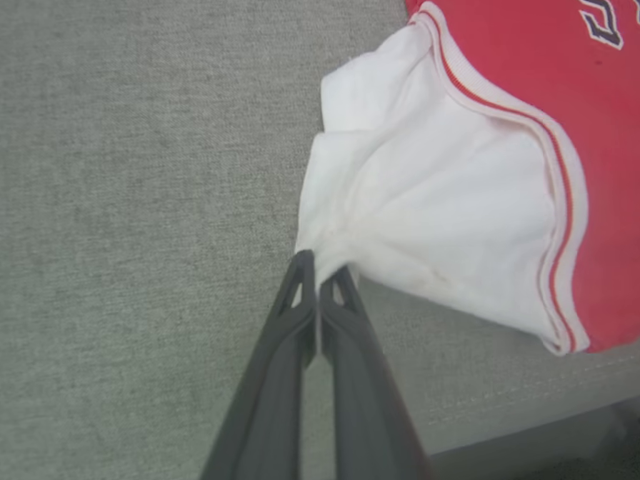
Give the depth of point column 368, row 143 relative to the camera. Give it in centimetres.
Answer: 14.0 cm
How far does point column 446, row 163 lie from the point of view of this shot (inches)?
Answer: 5.6 in
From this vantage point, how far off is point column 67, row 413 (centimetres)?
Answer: 12.1 cm
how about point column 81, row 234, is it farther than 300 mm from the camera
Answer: no
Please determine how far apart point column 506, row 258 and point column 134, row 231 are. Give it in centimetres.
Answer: 14.8 cm
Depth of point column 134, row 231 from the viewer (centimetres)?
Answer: 13.2 cm
